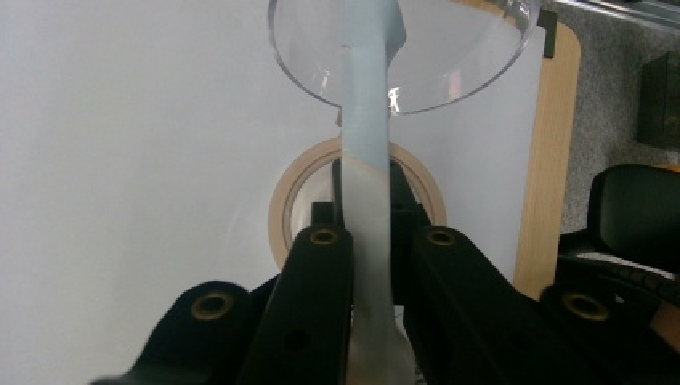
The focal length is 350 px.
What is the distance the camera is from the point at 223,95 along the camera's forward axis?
0.818 ft

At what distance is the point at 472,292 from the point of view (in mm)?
61

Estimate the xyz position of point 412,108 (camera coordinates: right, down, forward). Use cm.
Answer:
(3.0, -3.4, 14.0)

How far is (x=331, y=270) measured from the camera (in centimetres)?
6.8

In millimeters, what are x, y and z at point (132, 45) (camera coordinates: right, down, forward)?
(-148, -105, 247)

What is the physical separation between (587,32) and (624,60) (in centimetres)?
14.6

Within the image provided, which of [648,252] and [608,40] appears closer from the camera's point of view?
[648,252]

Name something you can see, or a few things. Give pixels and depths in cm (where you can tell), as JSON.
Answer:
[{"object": "pale blue flat strip", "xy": [364, 145], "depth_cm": 8.9}, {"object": "beige tape ring", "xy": [276, 212]}, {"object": "clear plastic bowl", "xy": [448, 55]}]

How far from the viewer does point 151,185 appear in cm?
23.5

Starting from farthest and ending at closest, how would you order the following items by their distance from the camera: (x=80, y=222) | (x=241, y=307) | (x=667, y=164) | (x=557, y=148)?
(x=667, y=164) > (x=557, y=148) > (x=80, y=222) > (x=241, y=307)

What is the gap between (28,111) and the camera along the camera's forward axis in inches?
9.17

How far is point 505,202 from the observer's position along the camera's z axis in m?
0.265

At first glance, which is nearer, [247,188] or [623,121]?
[247,188]

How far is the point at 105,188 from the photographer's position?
23.1 cm

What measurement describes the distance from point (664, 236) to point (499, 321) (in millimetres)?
375

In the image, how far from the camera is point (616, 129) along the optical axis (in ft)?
3.479

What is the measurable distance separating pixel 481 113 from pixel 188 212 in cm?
23.1

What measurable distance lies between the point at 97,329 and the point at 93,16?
21.7 cm
